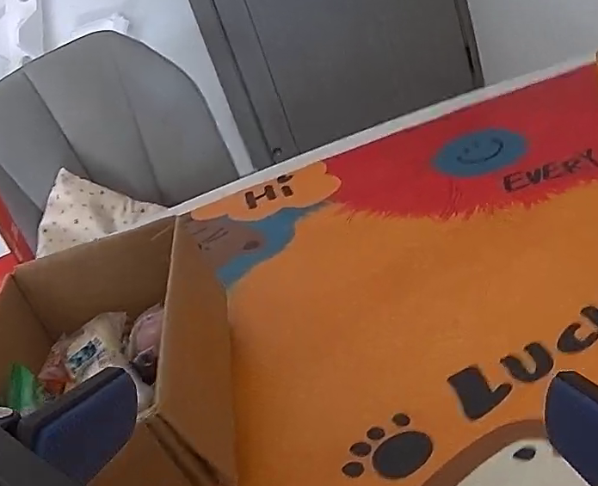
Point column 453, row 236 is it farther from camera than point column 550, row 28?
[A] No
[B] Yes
A
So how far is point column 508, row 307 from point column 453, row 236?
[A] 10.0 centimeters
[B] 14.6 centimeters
A
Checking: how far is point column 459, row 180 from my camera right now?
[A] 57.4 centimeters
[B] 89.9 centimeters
A
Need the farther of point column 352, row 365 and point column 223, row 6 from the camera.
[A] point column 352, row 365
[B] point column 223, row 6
B
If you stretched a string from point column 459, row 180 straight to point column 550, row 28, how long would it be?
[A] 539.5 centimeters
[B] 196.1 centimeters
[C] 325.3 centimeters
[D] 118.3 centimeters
D
